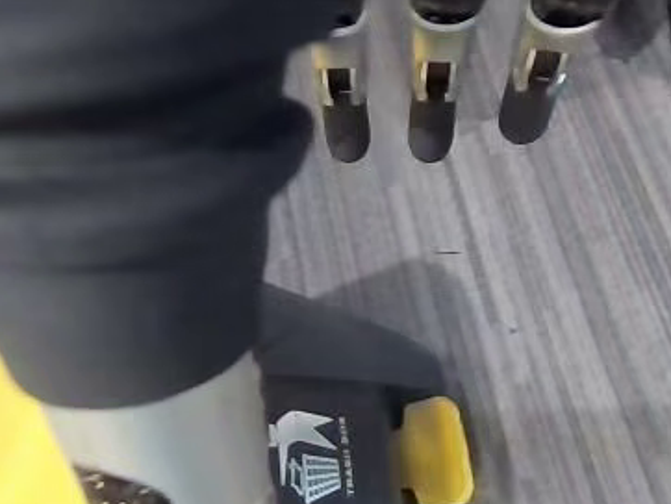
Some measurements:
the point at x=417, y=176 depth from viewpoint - 79.4 centimetres.
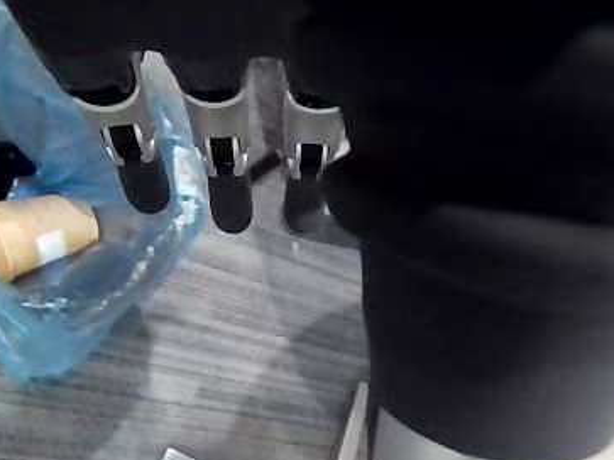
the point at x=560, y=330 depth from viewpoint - 5.8 centimetres.
